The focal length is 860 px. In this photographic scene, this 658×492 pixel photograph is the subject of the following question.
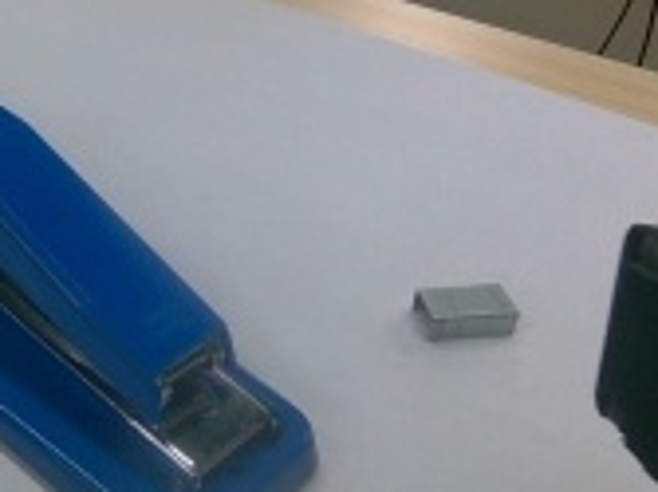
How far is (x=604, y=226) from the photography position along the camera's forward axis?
0.293m

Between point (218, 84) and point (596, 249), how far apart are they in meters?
0.155

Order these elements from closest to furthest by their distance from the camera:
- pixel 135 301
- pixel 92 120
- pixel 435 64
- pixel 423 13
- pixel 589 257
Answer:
pixel 135 301 → pixel 589 257 → pixel 92 120 → pixel 435 64 → pixel 423 13

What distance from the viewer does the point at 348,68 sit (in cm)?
36.9

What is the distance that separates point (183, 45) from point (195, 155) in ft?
0.316

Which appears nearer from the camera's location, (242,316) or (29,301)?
(29,301)

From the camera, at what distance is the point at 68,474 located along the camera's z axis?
0.579ft

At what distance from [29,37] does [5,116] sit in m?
0.193

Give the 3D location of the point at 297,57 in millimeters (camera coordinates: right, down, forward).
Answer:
(-15, -82, 375)

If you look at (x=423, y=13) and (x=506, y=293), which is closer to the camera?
(x=506, y=293)

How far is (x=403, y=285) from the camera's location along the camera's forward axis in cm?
25.6

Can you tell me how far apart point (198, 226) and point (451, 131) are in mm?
112

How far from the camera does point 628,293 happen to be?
92 mm

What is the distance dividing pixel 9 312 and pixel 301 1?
1.076 feet

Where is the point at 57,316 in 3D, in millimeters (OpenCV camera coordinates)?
(-58, 16, 178)

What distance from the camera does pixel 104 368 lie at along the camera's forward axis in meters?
0.174

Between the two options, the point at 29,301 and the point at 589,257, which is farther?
the point at 589,257

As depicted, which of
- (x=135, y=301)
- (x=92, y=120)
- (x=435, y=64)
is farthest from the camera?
(x=435, y=64)

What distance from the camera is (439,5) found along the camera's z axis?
1496 millimetres

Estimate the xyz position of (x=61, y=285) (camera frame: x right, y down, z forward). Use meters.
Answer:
(-0.056, 0.009, 0.174)

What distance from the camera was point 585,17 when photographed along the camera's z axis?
141.7 centimetres

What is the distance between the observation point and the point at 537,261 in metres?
0.273

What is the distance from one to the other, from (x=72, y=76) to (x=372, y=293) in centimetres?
17.1
